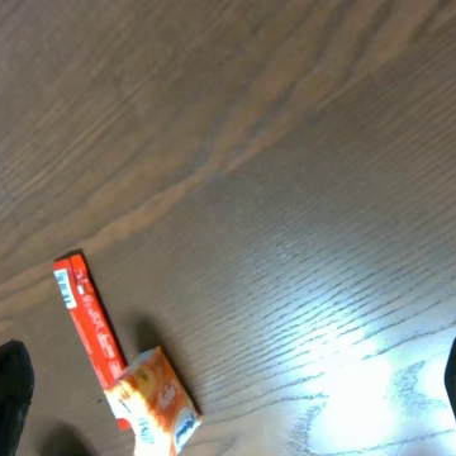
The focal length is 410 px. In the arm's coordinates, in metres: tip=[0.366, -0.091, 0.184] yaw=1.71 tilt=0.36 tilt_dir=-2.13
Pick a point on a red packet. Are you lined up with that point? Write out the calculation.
Red packet: at (79, 293)
Where the gripper would land: (313, 223)
Gap right in the picture ≈ -0.185 m
Gap up in the picture ≈ -0.069 m
Picture right, in the arm's axes = (cos(yaw), sin(yaw)) = (cos(1.71), sin(1.71)) = (-0.139, 0.990)
Picture up, in the arm's axes = (-sin(yaw), cos(yaw)) = (-0.990, -0.139)
Move = gap right × picture right + gap up × picture up = -0.185 × (-0.139, 0.990) + (-0.069) × (-0.990, -0.139) = (0.094, -0.174) m
Goal = tip + move = (0.366, -0.091) + (0.094, -0.174) = (0.460, -0.265) m
Length of the move = √(0.094² + (-0.174)²) = 0.198 m
Lined up (within 0.02 m)? 0.198 ≥ 0.02, so no
